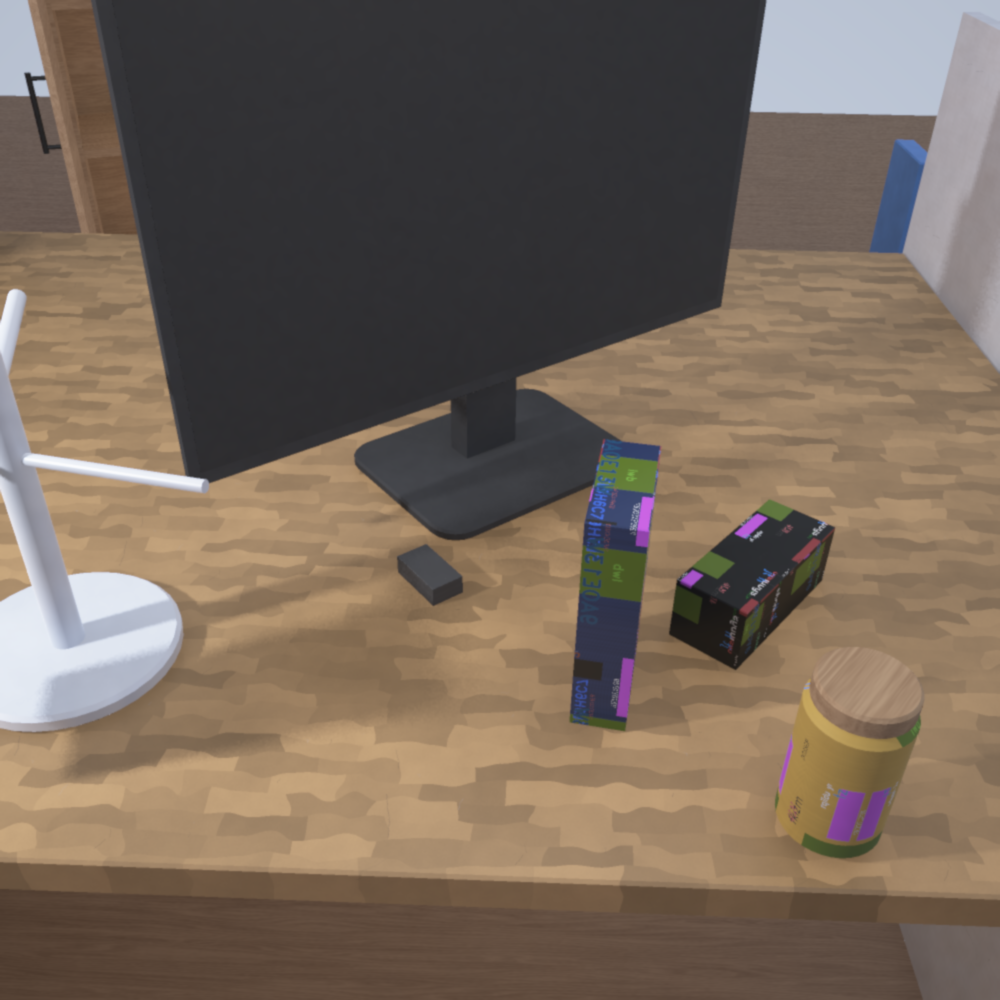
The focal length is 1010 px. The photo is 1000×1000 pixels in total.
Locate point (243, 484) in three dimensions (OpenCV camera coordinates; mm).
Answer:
(-227, -14, 890)

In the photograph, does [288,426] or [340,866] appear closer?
[340,866]

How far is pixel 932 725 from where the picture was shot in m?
0.667

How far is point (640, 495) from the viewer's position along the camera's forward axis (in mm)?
593

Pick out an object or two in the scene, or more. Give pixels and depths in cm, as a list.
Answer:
- box (750, 583): 70.2 cm
- block (430, 574): 76.4 cm

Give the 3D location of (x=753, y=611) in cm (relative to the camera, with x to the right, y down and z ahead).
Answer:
(17.3, 7.6, 68.4)

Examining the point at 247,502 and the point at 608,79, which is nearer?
the point at 608,79

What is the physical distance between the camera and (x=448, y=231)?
768 millimetres

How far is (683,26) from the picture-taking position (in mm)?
814

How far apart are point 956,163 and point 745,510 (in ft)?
2.103

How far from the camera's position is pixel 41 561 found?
652 millimetres

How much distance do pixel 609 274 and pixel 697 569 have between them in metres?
0.313

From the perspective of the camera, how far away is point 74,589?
0.748 m

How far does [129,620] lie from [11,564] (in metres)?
0.145

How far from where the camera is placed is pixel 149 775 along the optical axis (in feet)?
2.049

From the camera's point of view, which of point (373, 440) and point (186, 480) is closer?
point (186, 480)

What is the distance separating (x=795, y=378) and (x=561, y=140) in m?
0.412

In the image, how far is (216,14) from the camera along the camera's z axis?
0.593 m
